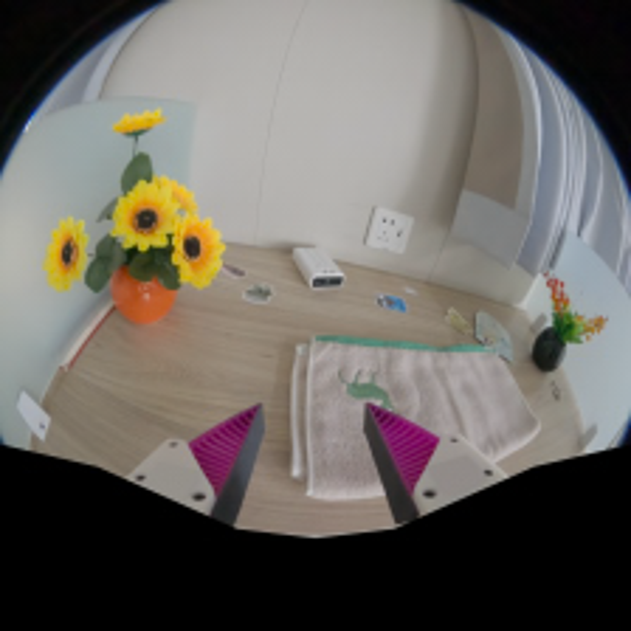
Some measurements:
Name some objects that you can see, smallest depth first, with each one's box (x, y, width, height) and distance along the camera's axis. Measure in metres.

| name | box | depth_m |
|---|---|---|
| yellow sunflower | [110, 180, 67, 71] | 0.163 |
| yellow sunflower | [172, 217, 53, 73] | 0.210 |
| yellow sunflower | [155, 177, 42, 40] | 0.236 |
| orange vase | [110, 265, 67, 59] | 0.246 |
| beige towel | [293, 335, 248, 164] | 0.275 |
| white power bank | [293, 248, 53, 42] | 0.431 |
| blue sticker | [377, 296, 29, 17] | 0.436 |
| white wall socket | [366, 206, 48, 48] | 0.474 |

